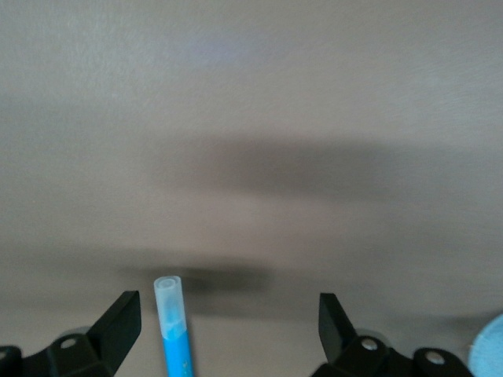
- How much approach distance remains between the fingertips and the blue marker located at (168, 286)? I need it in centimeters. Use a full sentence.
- Looking down the gripper's axis, the fingertips are behind the blue marker by 2 cm.
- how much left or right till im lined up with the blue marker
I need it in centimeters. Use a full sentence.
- In the left-right direction, the blue marker is displaced from the claw by 4 cm to the left.
